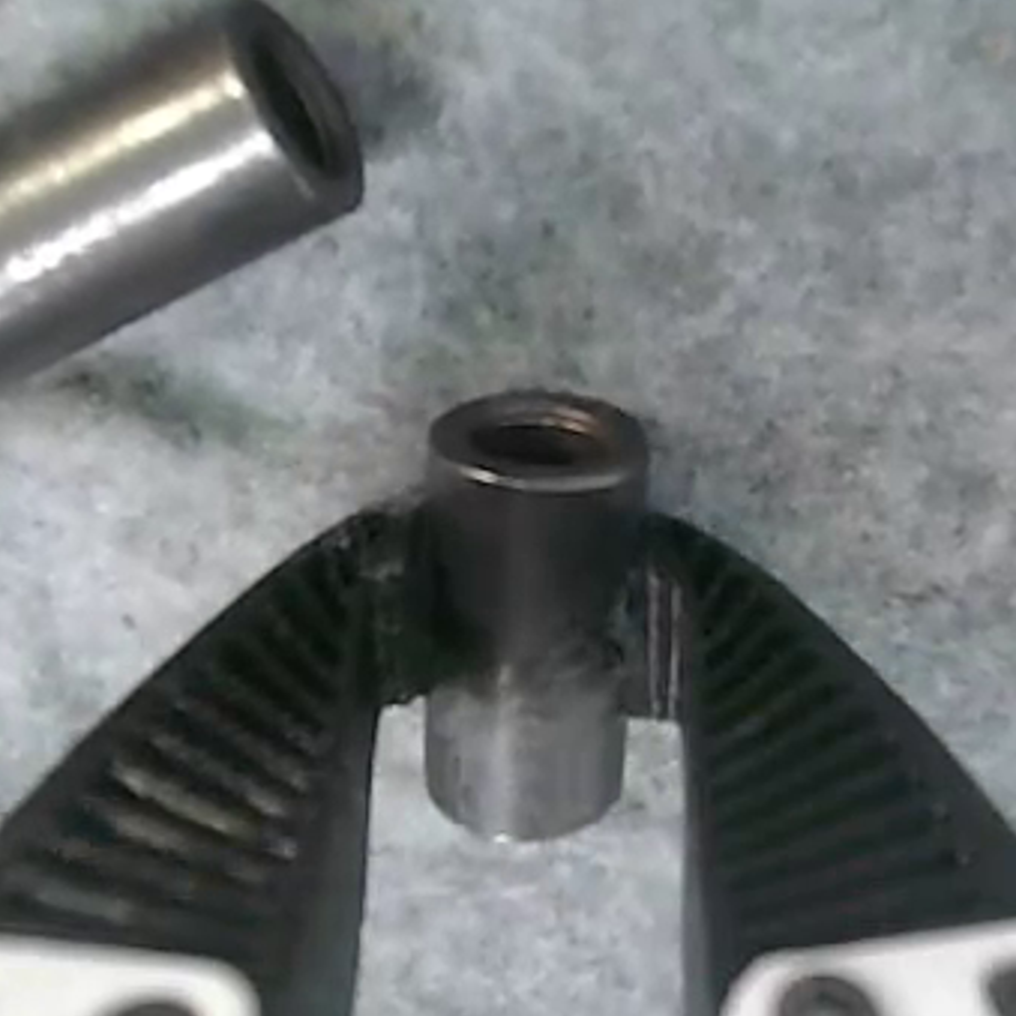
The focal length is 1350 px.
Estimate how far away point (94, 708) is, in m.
0.127
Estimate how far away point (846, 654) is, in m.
0.101
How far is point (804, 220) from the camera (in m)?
0.111
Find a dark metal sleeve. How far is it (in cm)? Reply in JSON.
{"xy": [531, 756], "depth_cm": 11.0}
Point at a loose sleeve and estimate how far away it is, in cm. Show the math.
Position in the image: (103, 229)
Endpoints: (47, 98), (157, 307)
Apparent size = √((157 − 47)² + (307 − 98)²) = 236 px
Physical size ≈ 1.7 cm
Distance = focal length × physical size ÷ apparent size = 1350 × 1.7 ÷ 236 = 9.7 cm
